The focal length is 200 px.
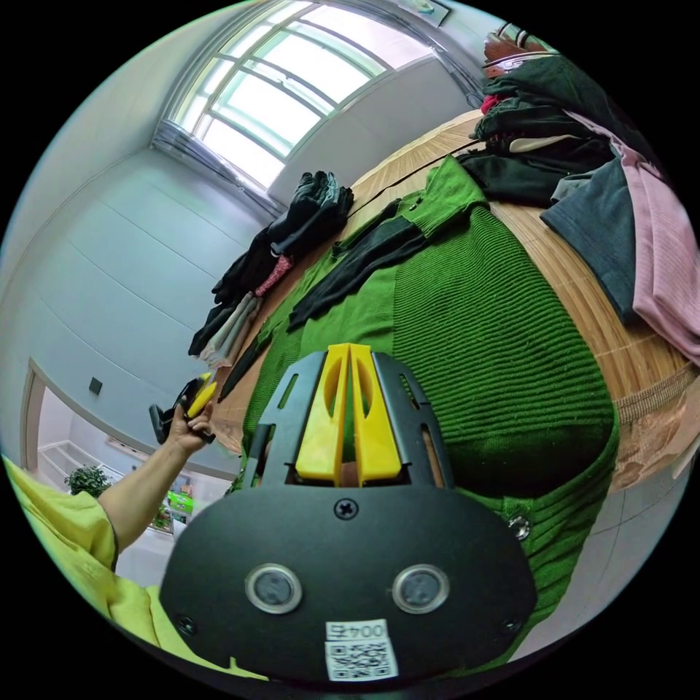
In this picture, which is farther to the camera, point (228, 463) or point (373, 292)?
point (228, 463)

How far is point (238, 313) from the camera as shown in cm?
104.5

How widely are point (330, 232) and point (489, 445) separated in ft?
3.015

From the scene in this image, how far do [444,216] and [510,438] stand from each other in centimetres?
33.5

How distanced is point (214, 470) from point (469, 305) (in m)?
2.316

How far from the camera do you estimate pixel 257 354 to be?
0.683 metres

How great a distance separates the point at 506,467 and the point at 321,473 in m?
0.147

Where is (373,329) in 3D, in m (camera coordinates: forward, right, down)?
(0.286, 0.033, -0.035)

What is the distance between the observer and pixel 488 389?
14.6 centimetres

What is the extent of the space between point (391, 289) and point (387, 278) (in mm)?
32

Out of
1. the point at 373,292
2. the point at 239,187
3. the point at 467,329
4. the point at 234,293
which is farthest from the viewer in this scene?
the point at 239,187

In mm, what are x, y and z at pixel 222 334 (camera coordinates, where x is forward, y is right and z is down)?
(950, -683, -106)

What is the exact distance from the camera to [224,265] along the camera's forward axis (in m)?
2.007

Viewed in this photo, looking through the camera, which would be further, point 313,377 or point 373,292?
point 373,292

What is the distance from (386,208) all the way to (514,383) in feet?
1.759

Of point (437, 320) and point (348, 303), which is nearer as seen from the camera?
point (437, 320)

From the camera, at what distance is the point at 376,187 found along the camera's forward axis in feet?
2.574

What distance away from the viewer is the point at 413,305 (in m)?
0.264

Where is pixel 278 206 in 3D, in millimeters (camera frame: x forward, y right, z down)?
(2287, -1006, -2057)

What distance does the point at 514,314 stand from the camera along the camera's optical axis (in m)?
0.150

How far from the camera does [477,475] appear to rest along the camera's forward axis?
13.0 cm

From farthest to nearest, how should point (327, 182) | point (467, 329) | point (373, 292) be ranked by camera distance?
point (327, 182) → point (373, 292) → point (467, 329)

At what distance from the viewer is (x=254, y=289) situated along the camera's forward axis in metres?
1.140
